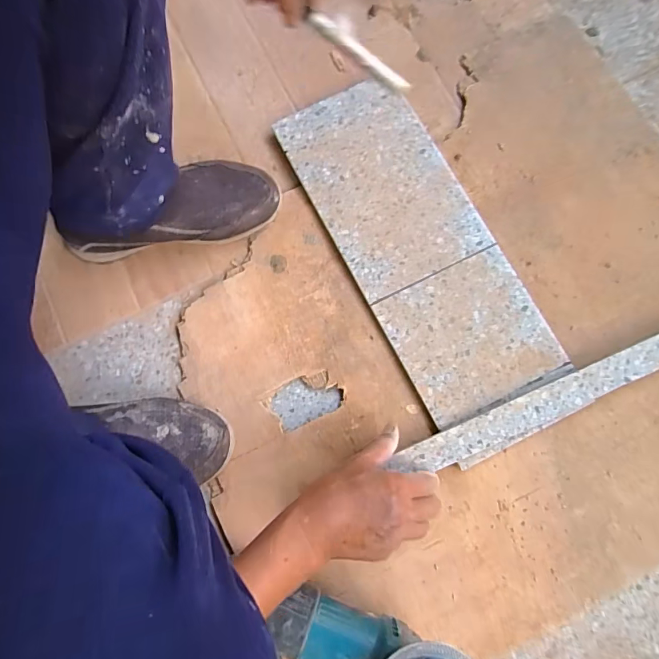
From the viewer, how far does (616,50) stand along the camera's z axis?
1.941 ft

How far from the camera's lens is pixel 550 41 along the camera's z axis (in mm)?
589

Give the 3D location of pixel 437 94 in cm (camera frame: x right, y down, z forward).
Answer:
(14.9, -32.5, 57.6)

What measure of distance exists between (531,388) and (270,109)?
1.627 feet

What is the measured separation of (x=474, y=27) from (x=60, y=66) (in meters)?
0.573

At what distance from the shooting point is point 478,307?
496 millimetres

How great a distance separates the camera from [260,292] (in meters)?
0.518

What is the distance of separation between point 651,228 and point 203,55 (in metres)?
0.649

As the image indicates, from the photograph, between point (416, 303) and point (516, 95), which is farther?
point (516, 95)

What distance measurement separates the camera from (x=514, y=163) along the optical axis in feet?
1.778

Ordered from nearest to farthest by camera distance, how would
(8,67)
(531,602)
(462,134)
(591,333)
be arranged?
(8,67) < (531,602) < (591,333) < (462,134)

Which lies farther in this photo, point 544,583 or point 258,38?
point 258,38

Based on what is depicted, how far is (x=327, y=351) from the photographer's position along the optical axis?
50.2 cm

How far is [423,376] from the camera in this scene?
483mm

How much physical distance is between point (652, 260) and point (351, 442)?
430 mm

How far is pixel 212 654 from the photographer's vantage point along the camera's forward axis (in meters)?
0.132

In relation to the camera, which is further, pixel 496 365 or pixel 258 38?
pixel 258 38

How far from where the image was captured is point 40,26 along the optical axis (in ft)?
0.775

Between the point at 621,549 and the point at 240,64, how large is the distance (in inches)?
30.33

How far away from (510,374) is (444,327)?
91mm

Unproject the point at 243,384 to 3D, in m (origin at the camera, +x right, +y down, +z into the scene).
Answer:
(-0.103, 0.066, 0.499)

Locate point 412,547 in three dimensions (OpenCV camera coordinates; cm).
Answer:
(9.0, 23.8, 45.5)

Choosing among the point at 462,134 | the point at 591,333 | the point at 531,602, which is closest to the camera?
the point at 531,602
